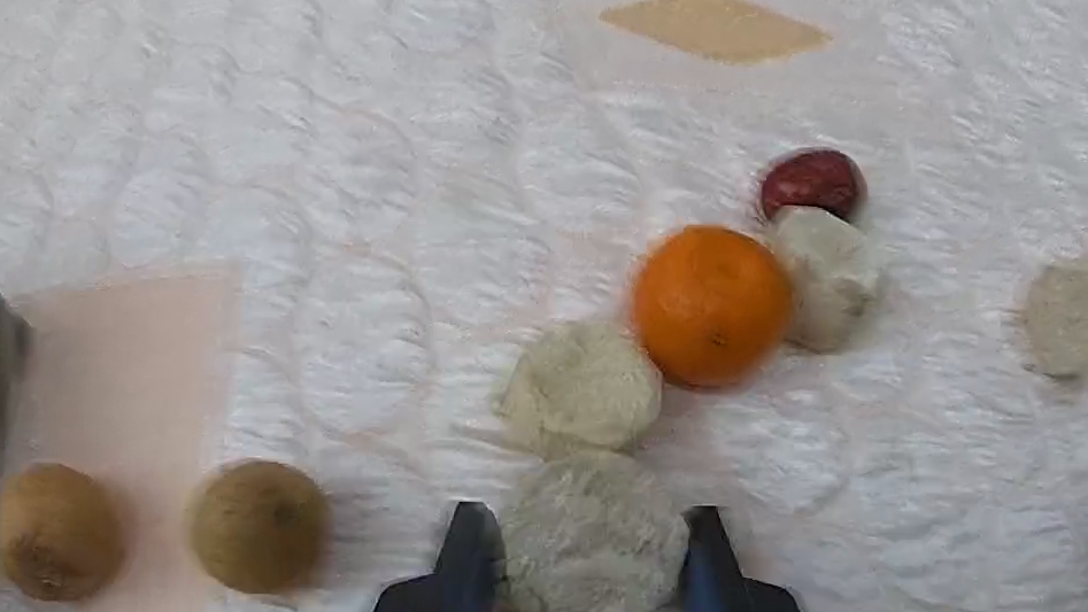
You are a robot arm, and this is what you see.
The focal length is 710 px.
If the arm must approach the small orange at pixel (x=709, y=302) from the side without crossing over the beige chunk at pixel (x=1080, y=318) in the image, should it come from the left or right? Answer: left
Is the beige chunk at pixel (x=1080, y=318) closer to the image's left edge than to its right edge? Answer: no
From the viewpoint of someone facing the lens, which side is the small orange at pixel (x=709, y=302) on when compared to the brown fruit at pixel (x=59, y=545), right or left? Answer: left
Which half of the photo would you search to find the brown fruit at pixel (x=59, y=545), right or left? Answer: left
